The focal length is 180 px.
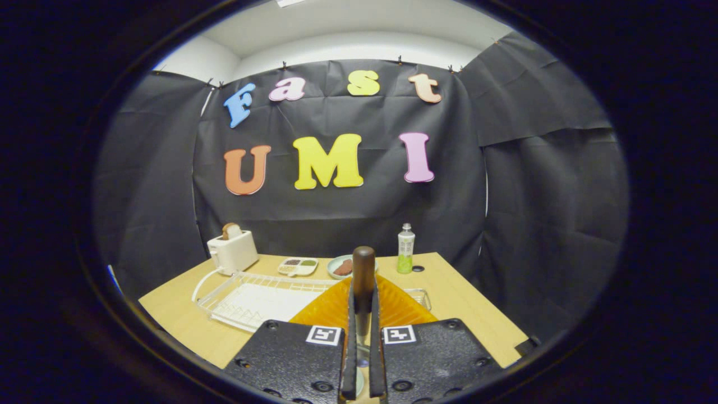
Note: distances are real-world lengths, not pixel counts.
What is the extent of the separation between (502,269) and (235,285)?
4.048ft

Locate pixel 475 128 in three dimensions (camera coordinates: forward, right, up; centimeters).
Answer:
(87.2, 70.2, 56.5)

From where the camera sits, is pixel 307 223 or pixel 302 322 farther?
pixel 307 223

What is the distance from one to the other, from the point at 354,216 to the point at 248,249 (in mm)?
553

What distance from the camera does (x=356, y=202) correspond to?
0.907 metres

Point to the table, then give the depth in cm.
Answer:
[477, 315], 31.9 cm

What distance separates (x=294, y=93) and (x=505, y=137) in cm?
122.3

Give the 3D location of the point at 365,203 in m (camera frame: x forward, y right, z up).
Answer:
(0.907, 0.007, 0.017)

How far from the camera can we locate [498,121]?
66.6cm

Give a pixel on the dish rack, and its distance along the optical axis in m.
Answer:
[252, 297], 0.412 m

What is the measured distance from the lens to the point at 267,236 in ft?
2.904

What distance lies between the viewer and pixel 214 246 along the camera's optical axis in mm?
497

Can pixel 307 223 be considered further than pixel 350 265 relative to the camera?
Yes

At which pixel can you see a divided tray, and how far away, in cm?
(297,266), 68.6 cm

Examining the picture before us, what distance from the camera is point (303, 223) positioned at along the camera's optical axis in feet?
2.943

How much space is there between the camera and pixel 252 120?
2.625 feet

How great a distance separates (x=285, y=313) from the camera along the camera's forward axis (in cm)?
36.8

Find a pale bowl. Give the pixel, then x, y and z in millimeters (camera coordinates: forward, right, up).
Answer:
(339, 267), at (686, -98, -278)

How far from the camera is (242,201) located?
84.5cm

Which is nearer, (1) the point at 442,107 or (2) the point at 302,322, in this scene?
(2) the point at 302,322

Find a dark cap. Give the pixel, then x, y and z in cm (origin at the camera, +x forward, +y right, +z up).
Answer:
[417,268], at (66.9, 21.6, -28.5)

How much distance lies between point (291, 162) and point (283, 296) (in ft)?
2.375

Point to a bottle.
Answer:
[405,248]
